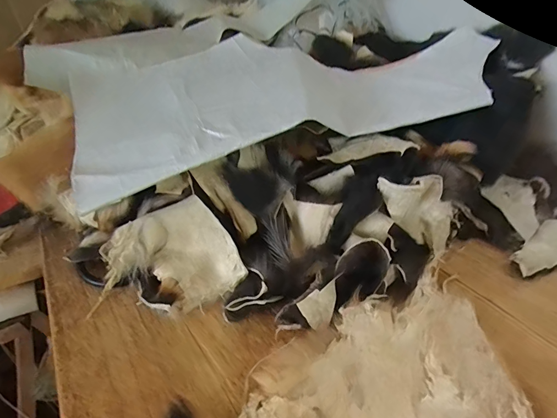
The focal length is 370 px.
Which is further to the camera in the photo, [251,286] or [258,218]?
[258,218]

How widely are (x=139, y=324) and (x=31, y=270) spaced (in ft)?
0.751

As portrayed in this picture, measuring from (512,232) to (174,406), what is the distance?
1.532 feet

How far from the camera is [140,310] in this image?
1.302 feet

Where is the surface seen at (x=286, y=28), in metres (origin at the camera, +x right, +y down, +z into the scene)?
(0.015, -0.341, 0.690)

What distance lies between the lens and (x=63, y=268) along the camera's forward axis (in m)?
0.450

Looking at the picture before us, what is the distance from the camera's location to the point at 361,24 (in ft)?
2.276

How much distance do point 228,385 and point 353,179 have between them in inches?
10.70

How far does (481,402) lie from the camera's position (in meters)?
0.311

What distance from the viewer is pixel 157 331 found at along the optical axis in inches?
14.90

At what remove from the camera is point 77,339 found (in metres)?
0.368

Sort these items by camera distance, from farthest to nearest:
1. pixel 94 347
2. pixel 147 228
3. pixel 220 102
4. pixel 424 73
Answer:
pixel 424 73, pixel 220 102, pixel 147 228, pixel 94 347

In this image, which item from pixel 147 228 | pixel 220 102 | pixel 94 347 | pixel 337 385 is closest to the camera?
pixel 337 385

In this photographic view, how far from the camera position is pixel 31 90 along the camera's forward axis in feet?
1.909

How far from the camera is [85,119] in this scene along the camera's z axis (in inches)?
20.12

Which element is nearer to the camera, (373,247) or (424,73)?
(373,247)

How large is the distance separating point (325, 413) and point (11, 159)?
1.801 ft

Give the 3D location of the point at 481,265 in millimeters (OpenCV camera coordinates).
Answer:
(256, 71, 461)

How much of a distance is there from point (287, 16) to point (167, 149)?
16.70 inches

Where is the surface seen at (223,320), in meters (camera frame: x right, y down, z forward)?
(-0.059, 0.119, 0.388)

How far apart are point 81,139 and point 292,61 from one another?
0.316 meters

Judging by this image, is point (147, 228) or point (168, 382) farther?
point (147, 228)

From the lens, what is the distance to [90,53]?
22.77 inches
